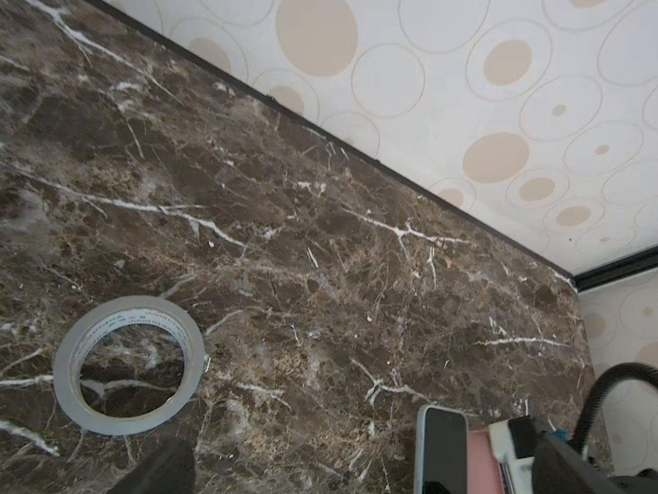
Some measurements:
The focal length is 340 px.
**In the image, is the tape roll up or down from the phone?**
Up.

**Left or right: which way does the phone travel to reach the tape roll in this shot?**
Left.

